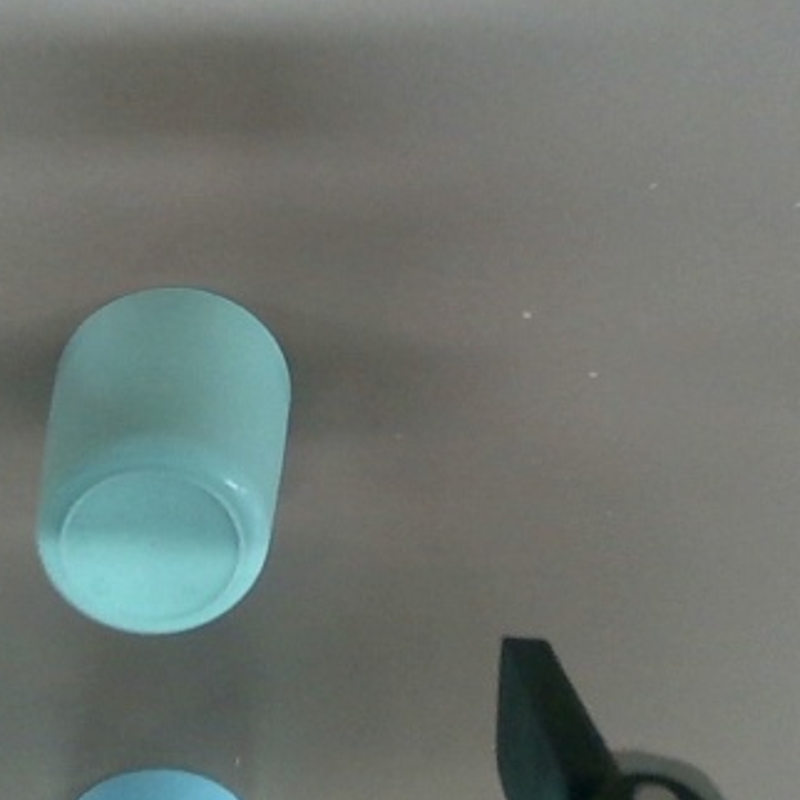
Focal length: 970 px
To grasp the grey-green cup at (160, 470), the jaws have to slide left.
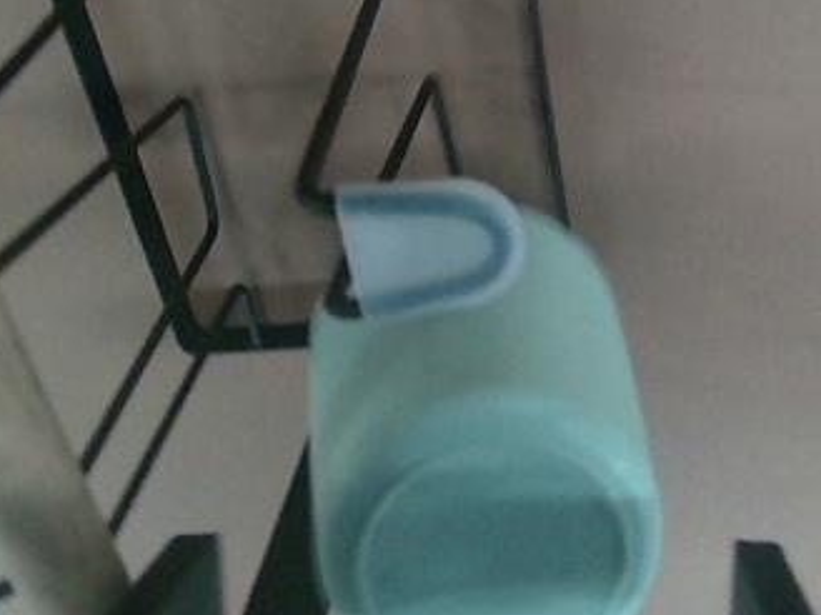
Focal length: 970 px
To grasp the holder at (121, 151), the jaws have to slide left.
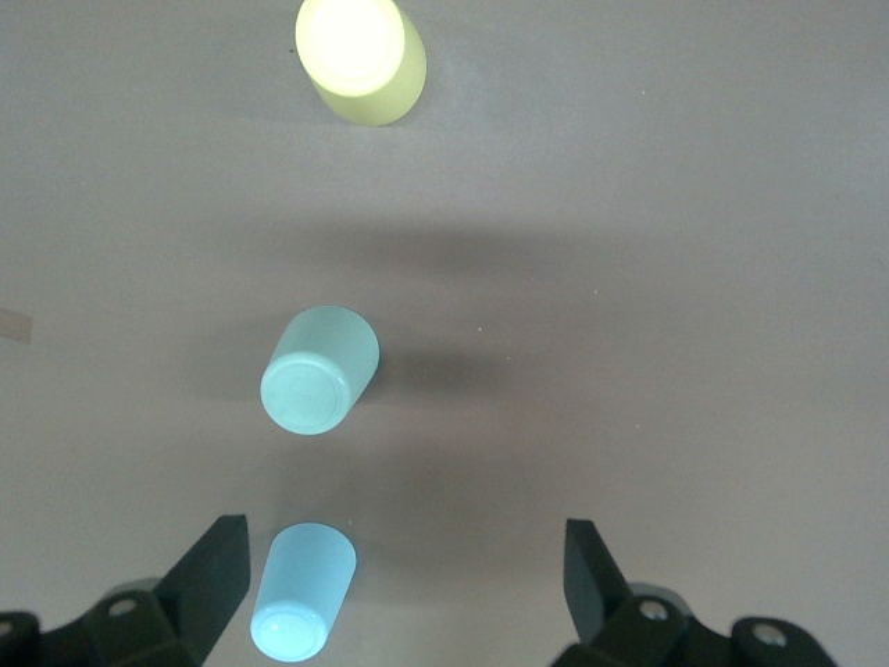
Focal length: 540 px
To grasp the blue cup at (303, 591), the jaws have to slide left.
